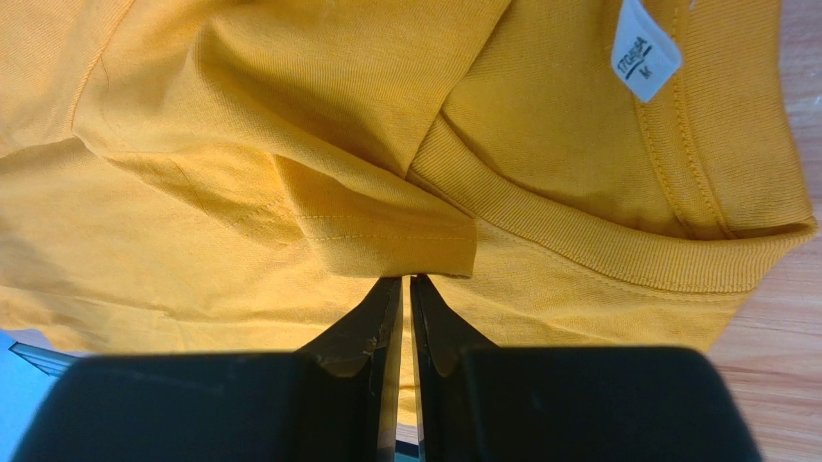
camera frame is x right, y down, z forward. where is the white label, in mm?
(46, -33, 79)
